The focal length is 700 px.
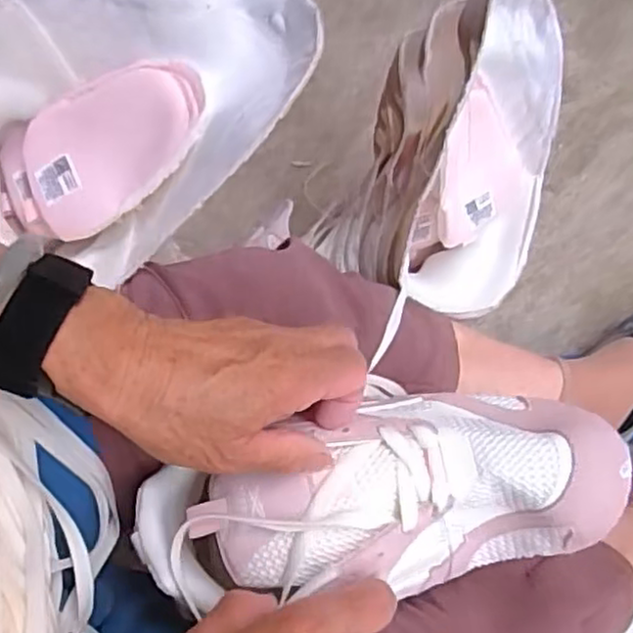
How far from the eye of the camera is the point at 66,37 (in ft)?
1.364

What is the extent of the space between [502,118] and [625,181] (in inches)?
12.46

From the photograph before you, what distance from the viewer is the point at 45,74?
42.6 cm

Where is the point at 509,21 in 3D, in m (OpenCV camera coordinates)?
(0.126, -0.193, 0.494)

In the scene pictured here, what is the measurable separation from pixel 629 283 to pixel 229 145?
53.2 centimetres

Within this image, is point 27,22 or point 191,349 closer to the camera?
point 191,349

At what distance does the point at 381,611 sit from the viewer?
292 millimetres

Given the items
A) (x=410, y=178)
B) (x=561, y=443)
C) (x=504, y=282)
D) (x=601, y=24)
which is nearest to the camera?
(x=561, y=443)

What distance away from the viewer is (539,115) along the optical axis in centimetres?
55.1

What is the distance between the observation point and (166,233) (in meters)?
0.383

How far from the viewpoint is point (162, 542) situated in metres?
0.341

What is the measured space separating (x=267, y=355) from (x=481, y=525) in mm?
153

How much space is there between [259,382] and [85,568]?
142 mm

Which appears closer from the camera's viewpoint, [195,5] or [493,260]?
[195,5]

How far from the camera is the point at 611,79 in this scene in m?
0.835

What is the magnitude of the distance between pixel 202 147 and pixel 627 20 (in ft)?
2.228

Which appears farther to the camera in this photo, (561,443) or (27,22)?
(27,22)

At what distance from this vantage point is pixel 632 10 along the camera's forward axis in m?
0.872

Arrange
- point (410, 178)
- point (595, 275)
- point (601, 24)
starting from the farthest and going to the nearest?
point (601, 24)
point (595, 275)
point (410, 178)

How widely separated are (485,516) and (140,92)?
1.005 ft

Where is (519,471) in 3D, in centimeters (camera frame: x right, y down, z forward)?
(9.6, 7.5, 33.3)

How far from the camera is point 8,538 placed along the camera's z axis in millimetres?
304

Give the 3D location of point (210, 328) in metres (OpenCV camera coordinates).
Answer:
(-0.048, 0.006, 0.312)
